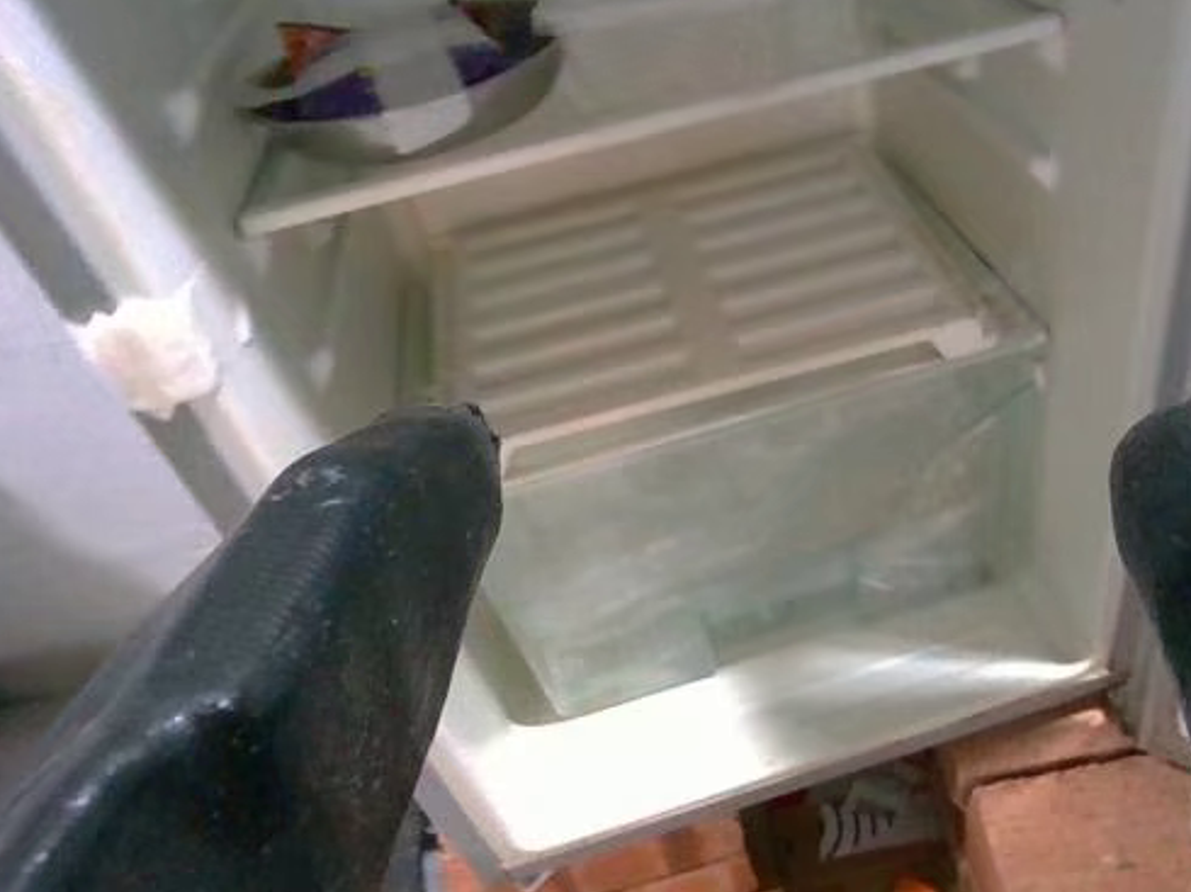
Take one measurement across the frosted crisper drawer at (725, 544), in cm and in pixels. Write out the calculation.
Real size ≈ 36.0 cm
Endpoints: (494, 609), (1028, 461)
Size in the image = √((1028 − 494)² + (609 − 461)²) = 554 px
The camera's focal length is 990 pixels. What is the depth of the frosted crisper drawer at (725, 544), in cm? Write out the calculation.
Distance = focal length × real size ÷ size in the image = 990 × 36.0 ÷ 554 = 64.3 cm
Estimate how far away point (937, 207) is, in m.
0.67
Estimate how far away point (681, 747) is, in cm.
67.5
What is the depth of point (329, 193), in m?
0.43
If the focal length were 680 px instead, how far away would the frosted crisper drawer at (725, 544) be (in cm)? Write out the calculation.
Distance = focal length × real size ÷ size in the image = 680 × 36.0 ÷ 554 = 44.2 cm
